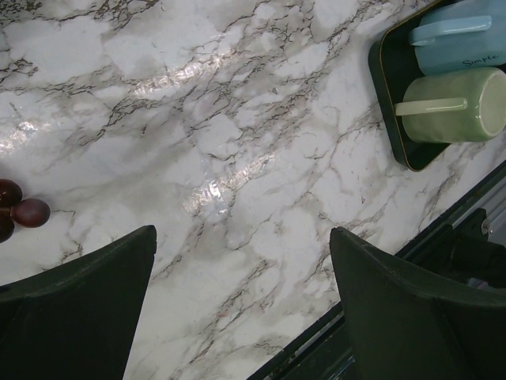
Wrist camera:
A person stands in front of the camera, facing it. Which of their hands, right or left, is nearer to the blue mug seen at <461, 36>?
left
Seen from the wrist camera, if the gripper carried a box over to the green mug seen at <459, 106>, which way would the gripper move, right or left?
right
